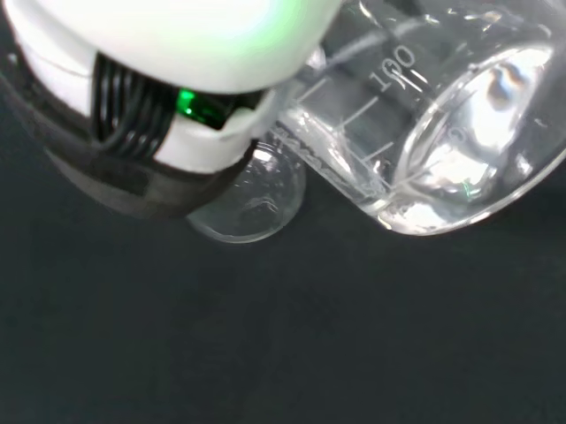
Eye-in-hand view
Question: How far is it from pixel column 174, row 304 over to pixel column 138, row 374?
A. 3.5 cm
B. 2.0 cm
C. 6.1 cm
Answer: A

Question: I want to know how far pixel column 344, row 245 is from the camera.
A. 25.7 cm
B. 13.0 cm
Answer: A

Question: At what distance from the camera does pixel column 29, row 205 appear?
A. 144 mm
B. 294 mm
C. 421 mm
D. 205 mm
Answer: B

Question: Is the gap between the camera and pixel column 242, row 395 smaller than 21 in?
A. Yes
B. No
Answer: A

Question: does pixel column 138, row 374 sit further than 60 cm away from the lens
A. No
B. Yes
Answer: A

